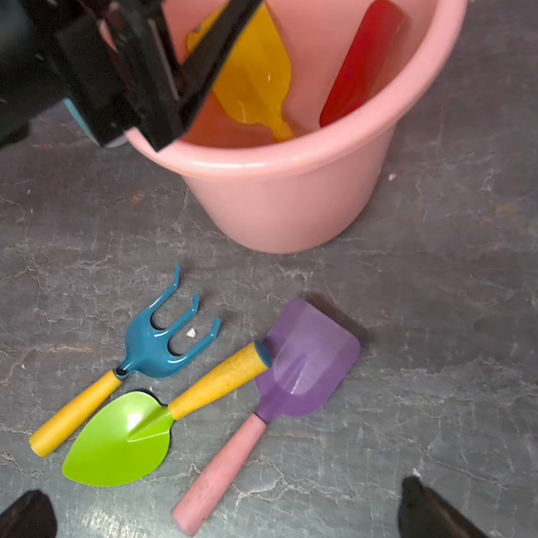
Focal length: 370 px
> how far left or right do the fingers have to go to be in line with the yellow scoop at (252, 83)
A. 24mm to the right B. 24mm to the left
A
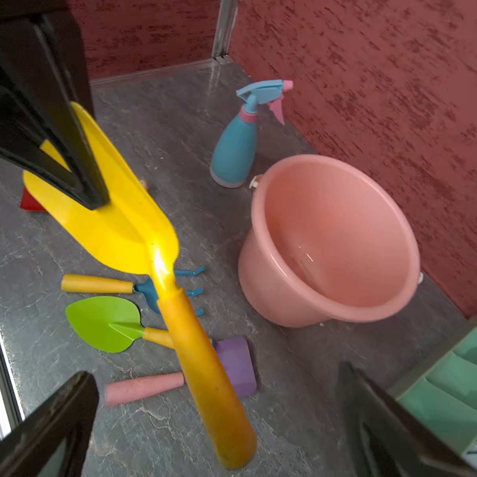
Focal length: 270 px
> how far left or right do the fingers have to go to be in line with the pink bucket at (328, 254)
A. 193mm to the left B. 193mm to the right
B
